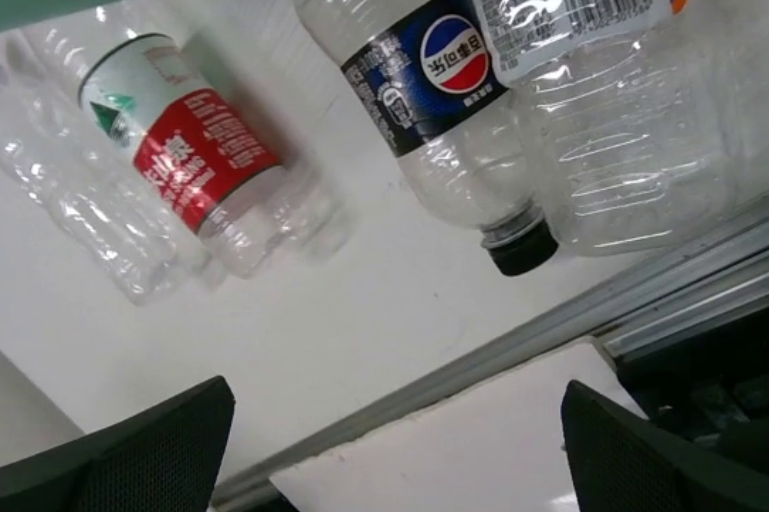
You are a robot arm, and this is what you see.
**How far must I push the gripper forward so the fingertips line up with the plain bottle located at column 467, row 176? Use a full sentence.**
The forward offset of the plain bottle located at column 467, row 176 from the gripper's fingertips along the approach axis is 97 mm.

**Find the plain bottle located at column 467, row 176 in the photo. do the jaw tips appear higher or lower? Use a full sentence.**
The jaw tips are lower in the photo.

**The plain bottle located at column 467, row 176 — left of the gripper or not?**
No

